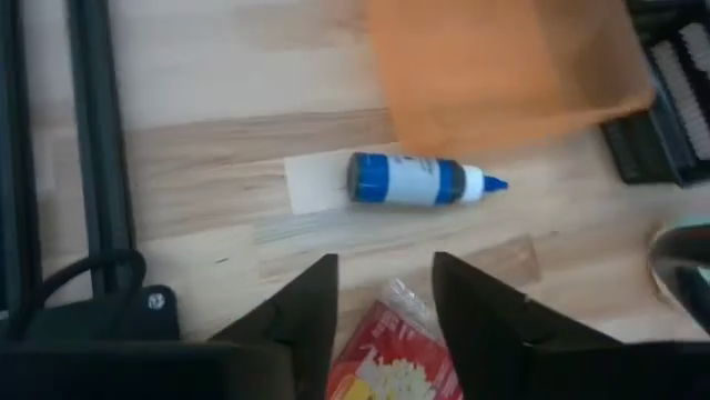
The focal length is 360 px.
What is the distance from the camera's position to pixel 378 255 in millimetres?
266

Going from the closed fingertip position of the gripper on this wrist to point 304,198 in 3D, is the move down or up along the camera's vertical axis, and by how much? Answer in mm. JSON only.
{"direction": "up", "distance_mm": 23}

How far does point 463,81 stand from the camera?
1.005ft

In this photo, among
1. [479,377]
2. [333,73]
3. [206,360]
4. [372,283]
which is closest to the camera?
[206,360]

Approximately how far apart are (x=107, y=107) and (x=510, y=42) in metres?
0.329

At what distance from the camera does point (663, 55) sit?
34.4 cm

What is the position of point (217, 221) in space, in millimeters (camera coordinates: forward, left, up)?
(249, 97, -13)

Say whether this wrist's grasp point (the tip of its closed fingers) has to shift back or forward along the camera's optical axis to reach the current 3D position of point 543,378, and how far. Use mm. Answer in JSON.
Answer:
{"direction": "back", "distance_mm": 55}

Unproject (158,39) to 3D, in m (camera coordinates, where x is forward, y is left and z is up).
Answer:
(0.264, 0.148, 0.122)

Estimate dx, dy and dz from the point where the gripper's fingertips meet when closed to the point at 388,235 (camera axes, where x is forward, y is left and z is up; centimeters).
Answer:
(16.0, -1.3, -0.5)

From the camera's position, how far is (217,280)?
0.241 metres

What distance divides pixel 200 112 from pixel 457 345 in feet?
0.799

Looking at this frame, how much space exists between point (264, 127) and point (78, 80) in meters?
0.122

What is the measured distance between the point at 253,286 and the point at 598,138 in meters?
0.323

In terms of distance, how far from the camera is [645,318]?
0.297 metres

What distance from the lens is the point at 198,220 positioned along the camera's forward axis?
0.246 meters

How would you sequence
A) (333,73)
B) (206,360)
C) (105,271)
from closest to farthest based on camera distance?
(206,360), (105,271), (333,73)

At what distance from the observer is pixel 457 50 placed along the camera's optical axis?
0.312 m

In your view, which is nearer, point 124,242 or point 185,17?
point 124,242

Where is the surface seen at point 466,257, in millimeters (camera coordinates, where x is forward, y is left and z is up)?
(278, -84, -42)

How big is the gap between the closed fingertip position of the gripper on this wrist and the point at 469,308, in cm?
3.4

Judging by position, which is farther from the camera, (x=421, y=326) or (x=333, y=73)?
(x=333, y=73)

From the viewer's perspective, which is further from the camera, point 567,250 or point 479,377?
point 567,250

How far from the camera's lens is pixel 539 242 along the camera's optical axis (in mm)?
293

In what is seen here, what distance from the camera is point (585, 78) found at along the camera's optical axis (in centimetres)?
30.5

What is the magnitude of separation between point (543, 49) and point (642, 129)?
0.110m

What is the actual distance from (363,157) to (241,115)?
0.099 m
